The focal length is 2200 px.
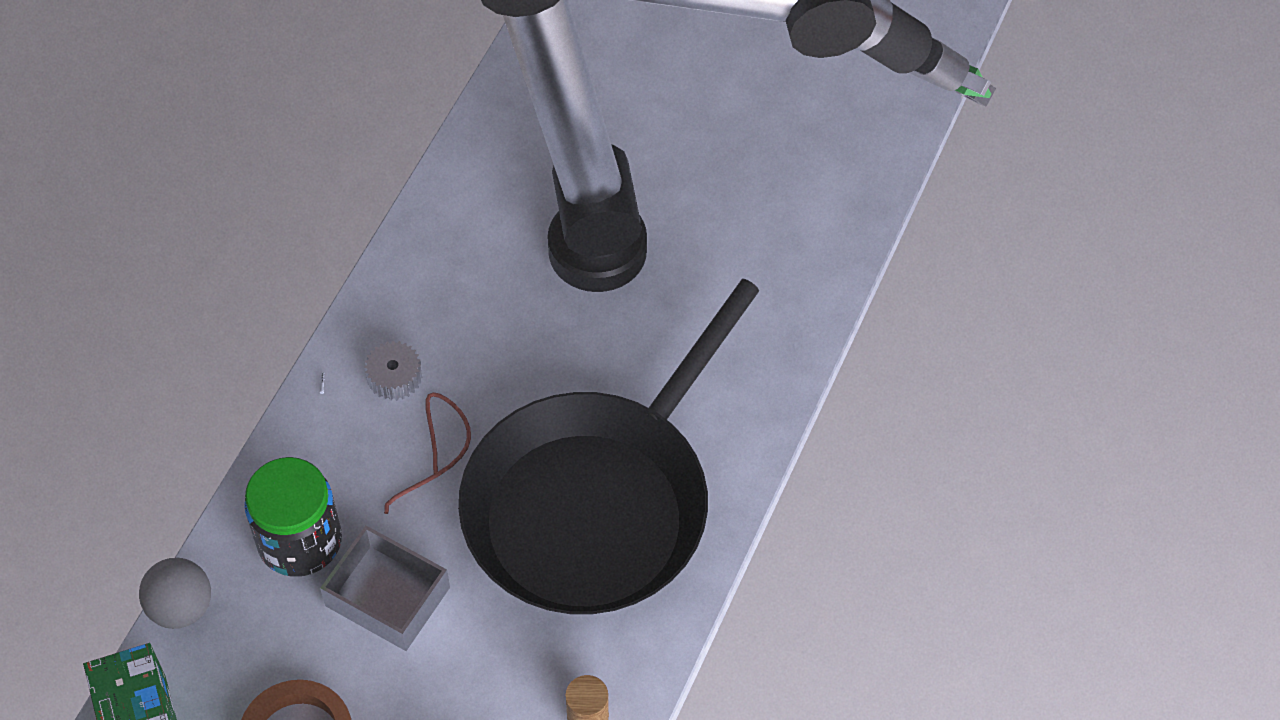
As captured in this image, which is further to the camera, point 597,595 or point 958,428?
point 958,428

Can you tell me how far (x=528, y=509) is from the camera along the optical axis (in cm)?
214.9

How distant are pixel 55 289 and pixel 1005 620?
1.35 metres

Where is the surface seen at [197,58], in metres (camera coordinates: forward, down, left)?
(3.207, -0.440, 0.646)

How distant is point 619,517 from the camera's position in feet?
7.04

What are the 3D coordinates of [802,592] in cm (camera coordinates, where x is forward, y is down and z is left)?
(277.5, 29.4, -20.5)

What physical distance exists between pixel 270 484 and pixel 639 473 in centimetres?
36.4

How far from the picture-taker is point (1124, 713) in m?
2.69

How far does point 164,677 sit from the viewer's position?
6.696 ft

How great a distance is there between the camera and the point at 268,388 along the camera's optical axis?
9.590 ft

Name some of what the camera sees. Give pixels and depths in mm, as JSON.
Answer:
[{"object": "pan", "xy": [592, 491], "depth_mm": 2159}, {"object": "jar", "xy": [292, 517], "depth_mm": 2033}]

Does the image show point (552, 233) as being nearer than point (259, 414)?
Yes

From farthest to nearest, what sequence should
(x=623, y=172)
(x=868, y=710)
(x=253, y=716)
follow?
(x=868, y=710) → (x=623, y=172) → (x=253, y=716)

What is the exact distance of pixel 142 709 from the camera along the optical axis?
1960 millimetres

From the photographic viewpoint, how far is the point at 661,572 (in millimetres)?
2109

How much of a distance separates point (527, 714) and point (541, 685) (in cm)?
3.1

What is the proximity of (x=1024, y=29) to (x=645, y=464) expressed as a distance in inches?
52.89

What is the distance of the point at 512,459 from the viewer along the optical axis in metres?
2.17
